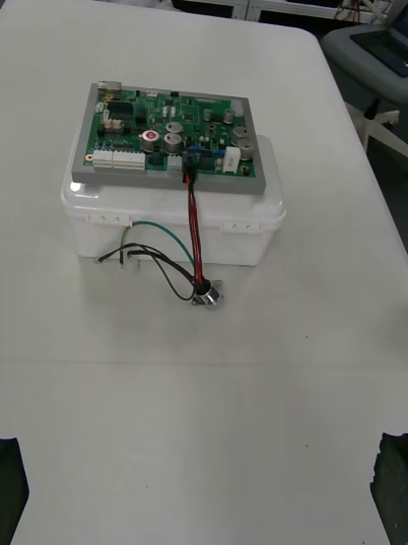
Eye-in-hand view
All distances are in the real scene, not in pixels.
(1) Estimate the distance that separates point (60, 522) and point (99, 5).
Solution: ~102.9 centimeters
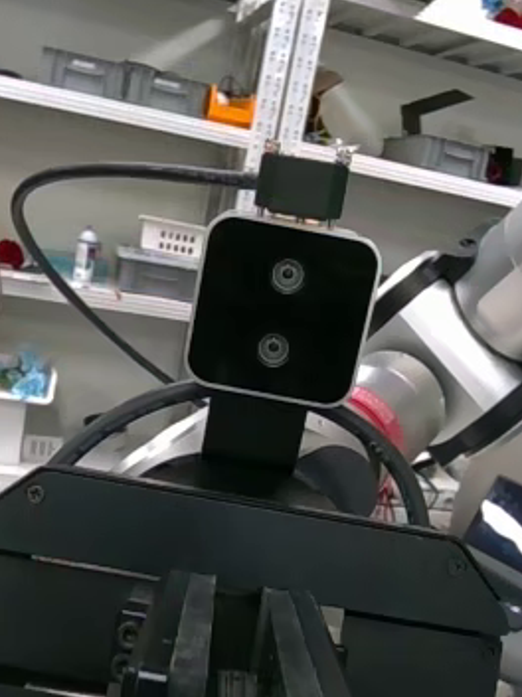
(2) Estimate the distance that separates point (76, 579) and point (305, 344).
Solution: ~7.6 centimeters
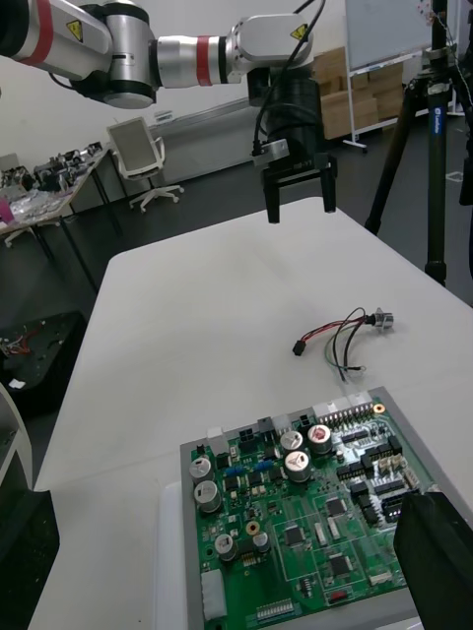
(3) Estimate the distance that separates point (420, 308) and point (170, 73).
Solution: ~55.6 centimeters
